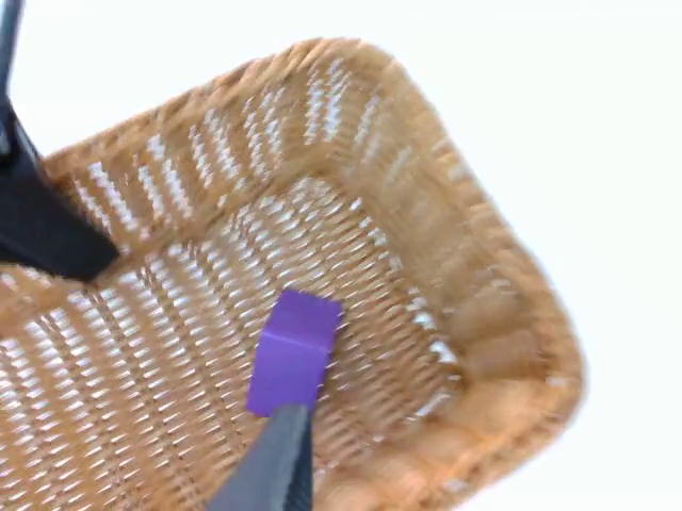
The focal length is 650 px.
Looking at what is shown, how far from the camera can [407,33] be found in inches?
20.14

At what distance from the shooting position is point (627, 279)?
0.438 m

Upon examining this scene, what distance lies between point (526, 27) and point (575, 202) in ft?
0.517

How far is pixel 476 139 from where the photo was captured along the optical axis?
18.72 inches

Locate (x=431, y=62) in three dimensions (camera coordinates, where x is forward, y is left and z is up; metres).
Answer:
(0.500, -0.070, 0.163)

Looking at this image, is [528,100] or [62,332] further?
[528,100]

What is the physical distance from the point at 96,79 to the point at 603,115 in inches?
14.88

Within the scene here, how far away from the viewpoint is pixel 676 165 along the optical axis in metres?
0.472

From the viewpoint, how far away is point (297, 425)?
0.345 ft

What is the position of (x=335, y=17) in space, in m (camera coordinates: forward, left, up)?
(0.516, 0.004, 0.203)

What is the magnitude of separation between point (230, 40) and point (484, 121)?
20.3 cm

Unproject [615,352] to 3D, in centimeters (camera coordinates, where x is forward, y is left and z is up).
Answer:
(41.8, -17.6, -5.1)

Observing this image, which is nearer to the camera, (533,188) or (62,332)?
(62,332)

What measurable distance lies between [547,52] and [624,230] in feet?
0.516

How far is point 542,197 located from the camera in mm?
460

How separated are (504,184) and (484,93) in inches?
3.10

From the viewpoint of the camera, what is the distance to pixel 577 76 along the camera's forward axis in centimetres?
50.0

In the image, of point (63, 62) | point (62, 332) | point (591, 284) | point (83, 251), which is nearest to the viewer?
point (83, 251)

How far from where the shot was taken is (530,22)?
51.9 centimetres

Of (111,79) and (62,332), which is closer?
(62,332)

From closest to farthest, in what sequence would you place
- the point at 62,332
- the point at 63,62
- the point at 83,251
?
the point at 83,251 → the point at 62,332 → the point at 63,62

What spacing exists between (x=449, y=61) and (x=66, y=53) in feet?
0.954

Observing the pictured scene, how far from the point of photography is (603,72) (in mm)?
502
